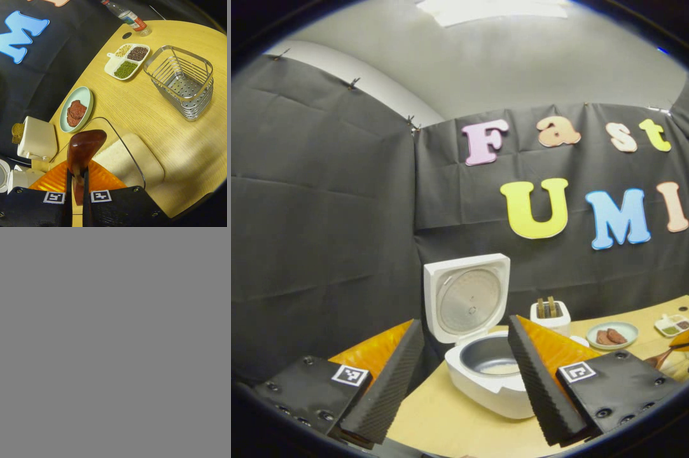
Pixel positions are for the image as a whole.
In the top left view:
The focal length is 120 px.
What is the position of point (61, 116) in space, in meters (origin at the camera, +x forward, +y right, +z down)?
(0.513, -0.242, 0.016)

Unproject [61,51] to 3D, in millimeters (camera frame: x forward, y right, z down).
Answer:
(552, -277, -421)

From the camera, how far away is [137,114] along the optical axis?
0.29 m

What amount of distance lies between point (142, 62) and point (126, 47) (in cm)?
13.1

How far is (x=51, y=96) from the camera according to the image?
690mm

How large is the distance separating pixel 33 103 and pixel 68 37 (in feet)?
1.82

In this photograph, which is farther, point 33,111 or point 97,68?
point 33,111

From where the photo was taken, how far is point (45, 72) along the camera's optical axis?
1.910 ft

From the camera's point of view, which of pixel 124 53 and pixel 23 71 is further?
pixel 23 71

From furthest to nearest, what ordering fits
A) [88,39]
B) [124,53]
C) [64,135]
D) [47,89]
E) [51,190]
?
[47,89] → [88,39] → [64,135] → [124,53] → [51,190]

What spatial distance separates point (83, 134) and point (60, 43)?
70.0cm

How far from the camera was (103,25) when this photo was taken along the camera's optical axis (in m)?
0.55

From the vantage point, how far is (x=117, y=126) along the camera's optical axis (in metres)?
0.31

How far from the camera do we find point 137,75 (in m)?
0.33

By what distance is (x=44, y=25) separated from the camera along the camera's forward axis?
15.96 inches

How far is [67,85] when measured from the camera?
0.69 metres

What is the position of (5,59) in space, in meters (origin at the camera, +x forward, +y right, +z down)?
(0.402, -0.604, -0.377)

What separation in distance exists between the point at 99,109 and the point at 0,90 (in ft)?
2.24

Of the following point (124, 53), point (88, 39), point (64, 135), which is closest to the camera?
point (124, 53)

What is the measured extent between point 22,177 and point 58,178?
27.6 centimetres

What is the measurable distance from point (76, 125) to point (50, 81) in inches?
16.74

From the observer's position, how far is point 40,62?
0.54 m

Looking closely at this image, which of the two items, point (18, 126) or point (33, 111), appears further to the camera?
point (33, 111)
